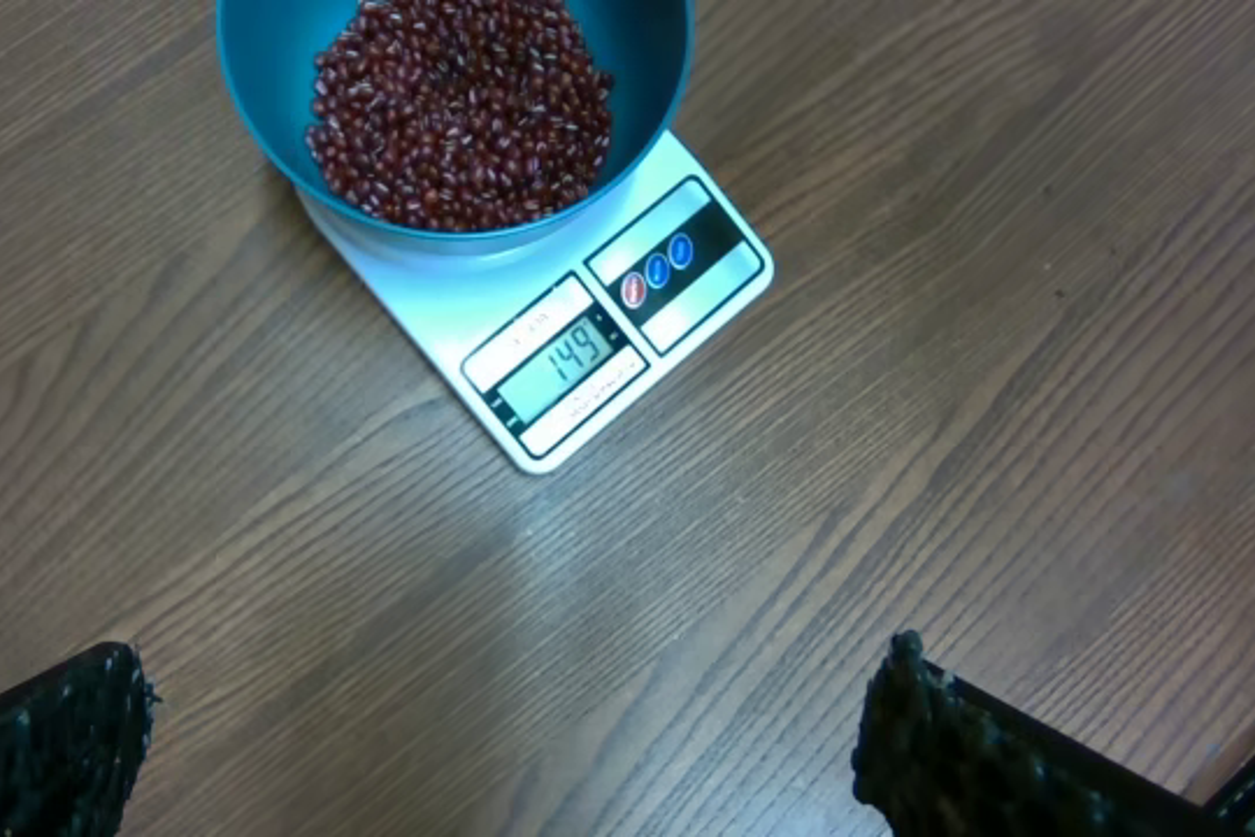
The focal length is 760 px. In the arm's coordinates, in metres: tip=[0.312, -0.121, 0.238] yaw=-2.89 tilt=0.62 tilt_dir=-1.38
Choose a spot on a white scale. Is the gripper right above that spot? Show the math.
White scale: at (551, 324)
Going straight down, the gripper lands at: (493, 584)
Gap right in the image ≈ 0.025 m
Gap up in the image ≈ 0.114 m
Image right, in the arm's axes = (cos(yaw), sin(yaw)) = (cos(-2.89), sin(-2.89)) = (-0.969, -0.249)
Image up, in the arm's axes = (-sin(yaw), cos(yaw)) = (0.249, -0.969)
Move = gap right × image right + gap up × image up = 0.025 × (-0.969, -0.249) + 0.114 × (0.249, -0.969) = (0.004, -0.117) m
Goal = tip + move = (0.312, -0.121) + (0.004, -0.117) = (0.316, -0.238) m
Distance to move = √(0.004² + (-0.117)²) = 0.117 m
Lined up (within 0.02 m)? 0.117 ≥ 0.02, so no
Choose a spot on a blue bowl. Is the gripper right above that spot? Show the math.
Blue bowl: at (277, 33)
Going straight down, the gripper lands at: (493, 584)
Gap right in the image ≈ -0.087 m
Gap up in the image ≈ 0.213 m
Image right, in the arm's axes = (cos(yaw), sin(yaw)) = (cos(-2.89), sin(-2.89)) = (-0.969, -0.249)
Image up, in the arm's axes = (-sin(yaw), cos(yaw)) = (0.249, -0.969)
Move = gap right × image right + gap up × image up = -0.087 × (-0.969, -0.249) + 0.213 × (0.249, -0.969) = (0.137, -0.185) m
Goal = tip + move = (0.312, -0.121) + (0.137, -0.185) = (0.449, -0.306) m
Distance to move = √(0.137² + (-0.185)²) = 0.230 m
Lined up (within 0.02 m)? 0.230 ≥ 0.02, so no
